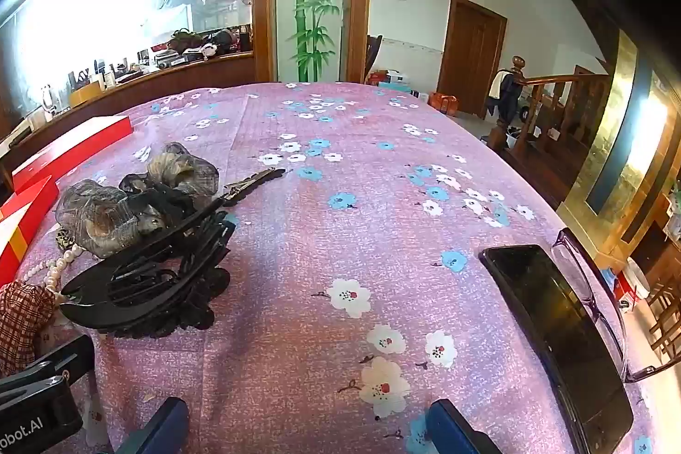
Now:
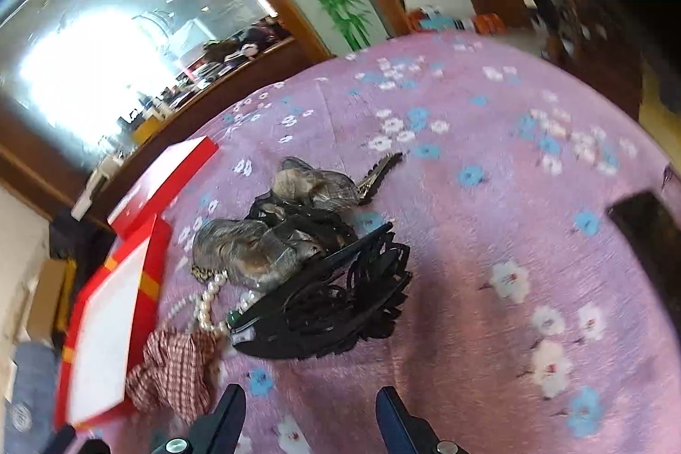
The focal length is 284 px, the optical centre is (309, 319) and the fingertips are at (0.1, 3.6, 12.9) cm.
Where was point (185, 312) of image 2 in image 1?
[38, 276]
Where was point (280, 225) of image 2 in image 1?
[136, 196]
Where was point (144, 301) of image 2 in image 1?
[8, 256]
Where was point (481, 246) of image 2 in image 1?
[328, 259]
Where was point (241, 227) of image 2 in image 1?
[104, 191]
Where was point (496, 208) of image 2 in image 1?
[355, 231]
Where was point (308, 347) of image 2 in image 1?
[122, 319]
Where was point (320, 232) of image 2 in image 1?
[169, 211]
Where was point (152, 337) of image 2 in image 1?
[4, 287]
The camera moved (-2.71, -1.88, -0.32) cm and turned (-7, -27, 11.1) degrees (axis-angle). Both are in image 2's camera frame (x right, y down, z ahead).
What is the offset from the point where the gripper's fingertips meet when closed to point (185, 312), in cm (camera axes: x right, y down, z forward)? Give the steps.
Match in image 1: (38, 276)
Lens distortion: too large to triangulate
Depth ≈ 24.9 cm
Right of the camera ≈ -11.7 cm
Down from the camera ≈ -0.7 cm
Offset = (right, down, depth) − fingertips = (-11.7, -0.7, 24.9) − (0.1, 3.6, 12.9) = (-11.8, -4.3, 12.0) cm
If I closed now, would that point be between the fingertips? no
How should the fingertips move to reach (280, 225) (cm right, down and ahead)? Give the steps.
Match in image 1: (136, 196)
Lens distortion: too large to triangulate
Depth ≈ 15.4 cm
Right of the camera ≈ -1.6 cm
Down from the camera ≈ -5.3 cm
Offset = (right, down, depth) − fingertips = (-1.6, -5.3, 15.4) − (0.1, 3.6, 12.9) = (-1.7, -8.9, 2.5) cm
If I closed now, would that point be between the fingertips? no
